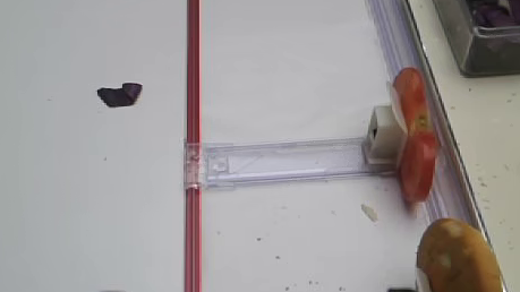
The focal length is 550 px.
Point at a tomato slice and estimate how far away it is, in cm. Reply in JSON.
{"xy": [416, 171], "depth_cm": 35.2}
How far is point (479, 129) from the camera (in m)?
0.418
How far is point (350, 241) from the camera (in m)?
0.371
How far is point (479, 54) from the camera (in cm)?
43.0
